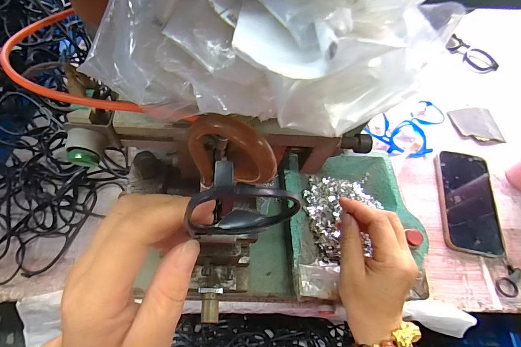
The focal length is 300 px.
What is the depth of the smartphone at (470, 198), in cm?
45.3
